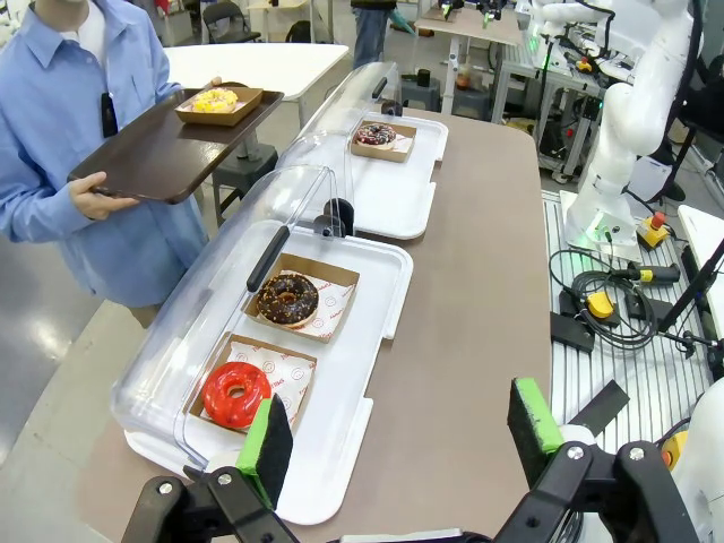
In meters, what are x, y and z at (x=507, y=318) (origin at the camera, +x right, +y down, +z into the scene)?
(0.237, 0.066, 0.630)

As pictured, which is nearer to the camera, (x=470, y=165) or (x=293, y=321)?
(x=293, y=321)

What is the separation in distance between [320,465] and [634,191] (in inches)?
92.17

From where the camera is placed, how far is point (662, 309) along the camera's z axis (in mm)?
801

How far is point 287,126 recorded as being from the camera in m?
2.695

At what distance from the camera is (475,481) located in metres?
0.461

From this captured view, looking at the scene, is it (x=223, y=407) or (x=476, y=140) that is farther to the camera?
(x=476, y=140)

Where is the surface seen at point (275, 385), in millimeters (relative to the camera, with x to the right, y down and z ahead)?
(-114, 145, 532)

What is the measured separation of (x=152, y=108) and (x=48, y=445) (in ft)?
4.539

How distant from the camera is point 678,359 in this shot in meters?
0.726

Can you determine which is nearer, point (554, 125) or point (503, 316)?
point (503, 316)

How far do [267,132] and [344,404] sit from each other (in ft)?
8.123

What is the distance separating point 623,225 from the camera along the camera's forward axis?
35.99 inches

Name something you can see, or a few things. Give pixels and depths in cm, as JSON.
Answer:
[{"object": "brown table", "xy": [475, 284], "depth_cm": 67.4}]

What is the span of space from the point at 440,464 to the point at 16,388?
1862mm

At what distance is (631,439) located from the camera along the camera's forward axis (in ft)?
2.027

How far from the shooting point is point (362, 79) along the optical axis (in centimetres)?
80.7

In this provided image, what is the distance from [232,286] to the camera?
41.5 centimetres
